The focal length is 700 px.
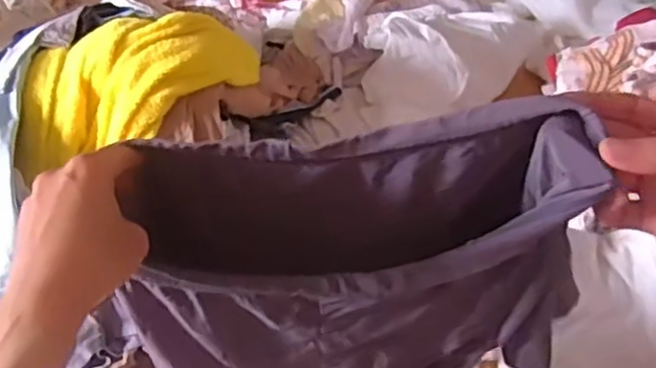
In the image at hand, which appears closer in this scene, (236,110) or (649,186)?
(649,186)

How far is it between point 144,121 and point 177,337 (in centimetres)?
36.2

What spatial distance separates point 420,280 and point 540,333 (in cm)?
13.5

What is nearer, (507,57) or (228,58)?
(228,58)

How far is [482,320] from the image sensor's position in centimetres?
47.8

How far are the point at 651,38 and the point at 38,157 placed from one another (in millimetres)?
687

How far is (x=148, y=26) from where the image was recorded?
2.595 feet

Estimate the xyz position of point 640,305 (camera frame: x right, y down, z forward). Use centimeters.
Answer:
(29.4, 11.4, 72.1)

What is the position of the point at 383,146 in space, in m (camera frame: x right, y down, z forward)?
(0.030, -0.022, 0.407)

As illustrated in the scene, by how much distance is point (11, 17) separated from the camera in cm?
120.4

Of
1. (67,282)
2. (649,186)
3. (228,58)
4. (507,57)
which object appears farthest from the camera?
(507,57)

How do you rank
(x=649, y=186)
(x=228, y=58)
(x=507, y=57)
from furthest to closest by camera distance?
(x=507, y=57) > (x=228, y=58) > (x=649, y=186)

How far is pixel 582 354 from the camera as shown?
69.3 cm

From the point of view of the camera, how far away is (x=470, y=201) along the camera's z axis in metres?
0.457

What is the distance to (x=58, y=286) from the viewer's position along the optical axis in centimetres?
31.4

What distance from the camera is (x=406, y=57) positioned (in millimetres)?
923

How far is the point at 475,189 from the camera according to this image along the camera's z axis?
449mm

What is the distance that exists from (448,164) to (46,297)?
24.0 centimetres

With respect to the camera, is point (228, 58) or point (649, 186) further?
point (228, 58)

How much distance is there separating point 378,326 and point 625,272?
392 mm

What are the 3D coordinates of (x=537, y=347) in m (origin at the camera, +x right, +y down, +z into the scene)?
(0.143, 0.112, 0.517)

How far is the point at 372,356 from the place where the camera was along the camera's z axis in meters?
0.495

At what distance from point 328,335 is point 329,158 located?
0.410 feet
